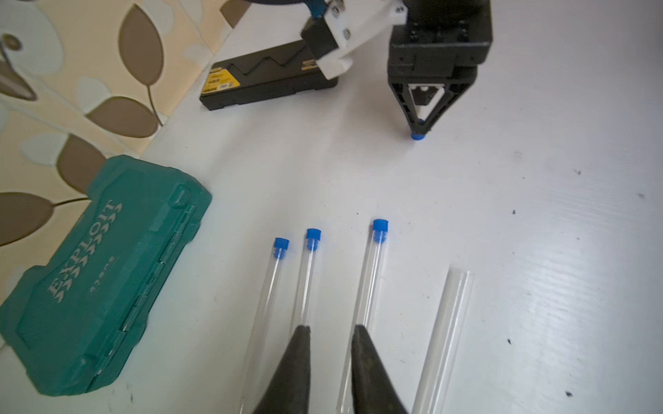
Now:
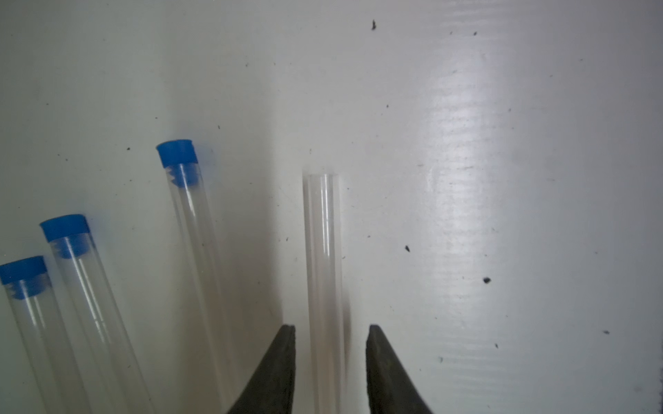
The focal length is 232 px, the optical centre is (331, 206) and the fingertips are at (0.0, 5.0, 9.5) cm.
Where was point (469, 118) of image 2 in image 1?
[568, 281]
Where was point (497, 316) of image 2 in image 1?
out of view
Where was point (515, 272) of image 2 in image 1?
[595, 400]
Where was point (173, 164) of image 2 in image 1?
[378, 229]
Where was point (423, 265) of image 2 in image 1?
[518, 358]
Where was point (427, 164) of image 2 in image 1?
[533, 295]
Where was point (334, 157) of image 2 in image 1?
[472, 265]
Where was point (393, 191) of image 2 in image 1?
[506, 301]
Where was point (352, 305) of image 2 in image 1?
[457, 359]
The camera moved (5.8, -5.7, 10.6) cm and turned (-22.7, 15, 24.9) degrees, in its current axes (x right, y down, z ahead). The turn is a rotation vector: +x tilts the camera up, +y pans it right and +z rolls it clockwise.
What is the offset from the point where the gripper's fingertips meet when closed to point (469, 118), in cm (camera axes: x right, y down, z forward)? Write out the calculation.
Same point in image 1: (568, 281)
Lens distortion: small, but non-square pixels can throw off triangulation
Estimated depth ≈ 10.9 cm
Right of the camera ≈ 6.5 cm
Down from the camera ≈ -3.9 cm
From the fingertips = (right, down, depth) − fingertips = (6.5, -3.9, 10.9) − (0.0, 5.0, 9.5) = (6.5, -8.9, 1.4) cm
Between the fingers? no
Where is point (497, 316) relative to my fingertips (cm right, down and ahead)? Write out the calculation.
Same point in image 1: out of view, so can't triangulate
Estimated depth ≈ 11.3 cm
Right of the camera ≈ 8.1 cm
Down from the camera ≈ 5.0 cm
From the fingertips = (right, down, depth) − fingertips = (8.1, 5.0, 11.3) − (0.0, 5.0, 9.5) = (8.1, 0.0, 1.8) cm
Between the fingers? no
